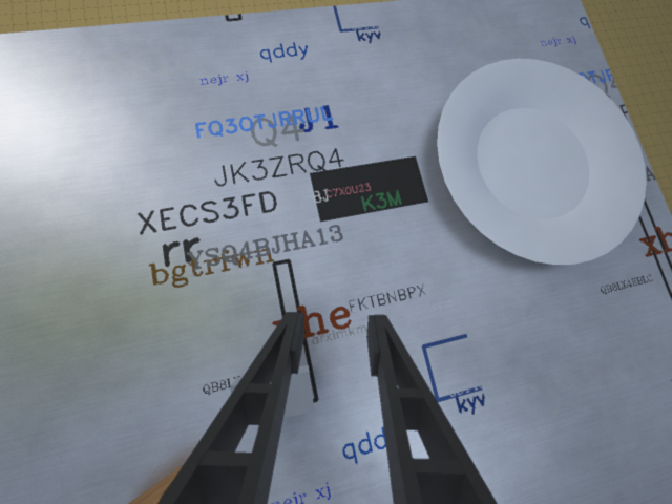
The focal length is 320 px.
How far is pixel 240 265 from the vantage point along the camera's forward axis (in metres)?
0.203

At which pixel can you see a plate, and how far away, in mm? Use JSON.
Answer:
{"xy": [541, 161], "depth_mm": 238}

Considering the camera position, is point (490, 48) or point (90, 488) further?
point (490, 48)

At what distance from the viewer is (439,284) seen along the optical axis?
0.706 ft

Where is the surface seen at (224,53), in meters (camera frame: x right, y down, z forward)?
(-0.081, -0.145, 0.232)

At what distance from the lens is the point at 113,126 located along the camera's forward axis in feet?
0.696

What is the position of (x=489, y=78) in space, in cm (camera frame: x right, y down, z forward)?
(11.4, -12.9, 23.7)

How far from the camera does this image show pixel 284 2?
0.978 m

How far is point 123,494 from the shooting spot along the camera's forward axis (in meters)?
0.173

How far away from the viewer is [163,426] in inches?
7.12

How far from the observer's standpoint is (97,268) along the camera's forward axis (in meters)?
0.194

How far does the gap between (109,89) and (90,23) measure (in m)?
1.012

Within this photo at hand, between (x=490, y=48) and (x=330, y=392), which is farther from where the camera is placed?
(x=490, y=48)

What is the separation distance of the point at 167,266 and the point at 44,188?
92 millimetres

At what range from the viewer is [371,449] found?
19.0cm

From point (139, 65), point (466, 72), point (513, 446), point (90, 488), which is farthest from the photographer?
point (466, 72)

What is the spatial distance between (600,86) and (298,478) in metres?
0.367

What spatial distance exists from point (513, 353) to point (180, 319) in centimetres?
21.5
